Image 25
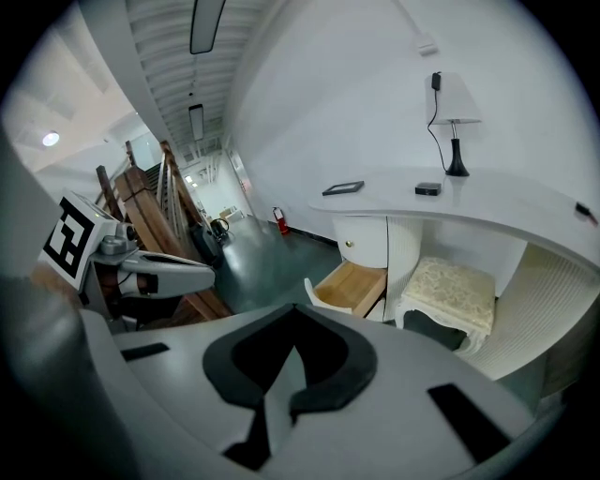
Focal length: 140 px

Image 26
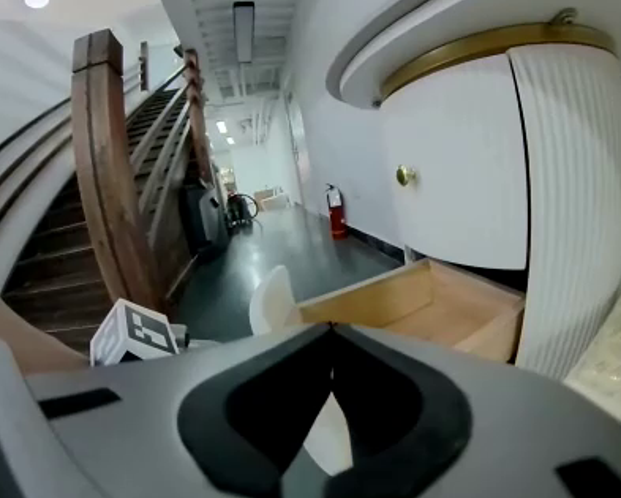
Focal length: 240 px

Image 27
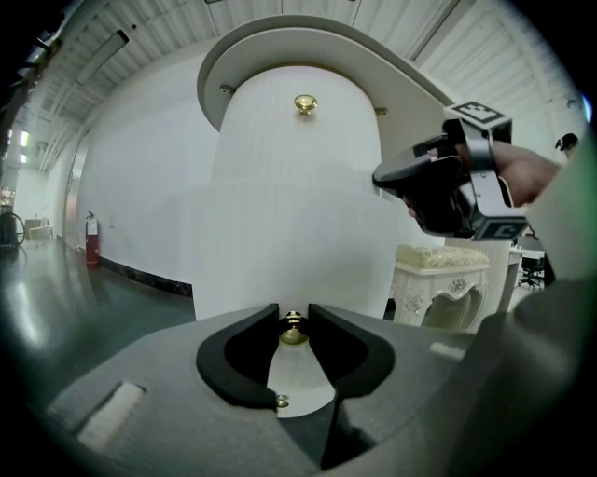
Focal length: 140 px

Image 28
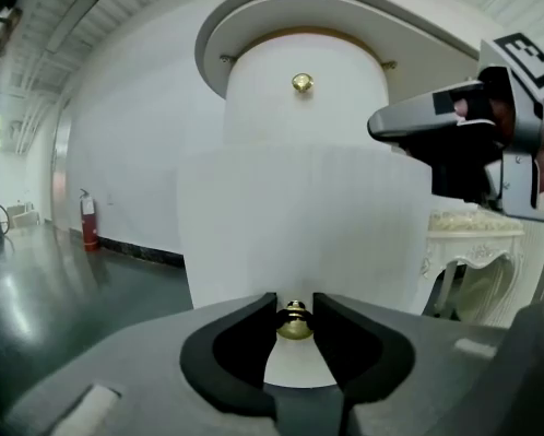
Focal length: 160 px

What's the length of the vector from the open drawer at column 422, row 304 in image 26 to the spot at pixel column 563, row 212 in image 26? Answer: Somewhere around 1.1ft.
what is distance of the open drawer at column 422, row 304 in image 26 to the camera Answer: Roughly 1.5ft.
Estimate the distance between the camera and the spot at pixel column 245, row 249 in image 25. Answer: That's 7.4ft.
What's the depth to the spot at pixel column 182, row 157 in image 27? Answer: Roughly 2.0ft.
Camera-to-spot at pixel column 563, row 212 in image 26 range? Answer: Estimated at 0.5ft.
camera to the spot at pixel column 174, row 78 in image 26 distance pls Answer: Maybe 5.1ft.
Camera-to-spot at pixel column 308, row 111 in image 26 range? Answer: It's roughly 7.8ft from the lens.
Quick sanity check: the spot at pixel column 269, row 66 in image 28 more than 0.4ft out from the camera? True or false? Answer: True.
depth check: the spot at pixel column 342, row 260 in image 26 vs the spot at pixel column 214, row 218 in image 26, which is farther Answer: The spot at pixel column 214, row 218 in image 26, I'd say.
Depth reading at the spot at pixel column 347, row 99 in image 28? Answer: Approximately 0.6ft.
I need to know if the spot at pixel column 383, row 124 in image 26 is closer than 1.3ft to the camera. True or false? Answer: True.
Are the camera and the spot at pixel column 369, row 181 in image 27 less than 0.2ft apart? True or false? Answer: False.
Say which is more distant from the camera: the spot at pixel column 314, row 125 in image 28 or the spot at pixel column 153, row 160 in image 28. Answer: The spot at pixel column 153, row 160 in image 28.
